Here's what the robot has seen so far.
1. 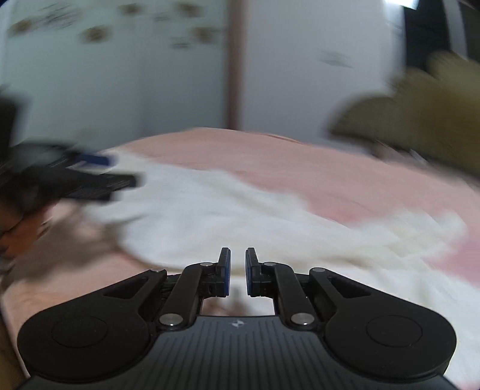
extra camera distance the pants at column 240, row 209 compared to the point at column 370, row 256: 7.9 centimeters
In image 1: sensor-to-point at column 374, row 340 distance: 4.0 centimeters
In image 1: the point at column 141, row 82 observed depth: 101.8 centimeters
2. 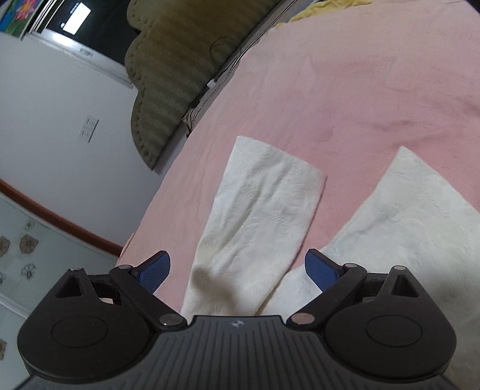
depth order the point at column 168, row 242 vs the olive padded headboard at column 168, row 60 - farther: the olive padded headboard at column 168, row 60
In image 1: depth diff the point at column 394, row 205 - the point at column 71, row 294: 19.1 centimeters
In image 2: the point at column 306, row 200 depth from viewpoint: 15.9 centimeters
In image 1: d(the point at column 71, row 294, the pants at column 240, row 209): 22.6 centimeters
